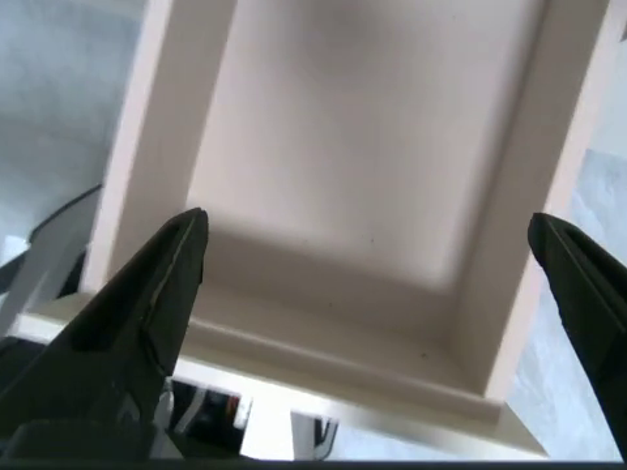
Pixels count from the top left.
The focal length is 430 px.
Which of these is closer to the viewer: point (50, 244) or point (579, 106)?
=> Between point (50, 244) and point (579, 106), the one closer to the camera is point (579, 106).
Which of these is closer to the viewer: point (126, 140) or point (197, 90)?
=> Between point (126, 140) and point (197, 90), the one closer to the camera is point (126, 140).
please estimate depth for point (267, 71)
=> The scene depth at point (267, 71) is 46.0 cm.
Depth reading at point (495, 179)?
=> From the lens, point (495, 179) is about 43.6 cm away.
How far is point (226, 54) from where the picture was taken?
=> The z-distance from the camera to point (226, 54) is 46.2 cm.
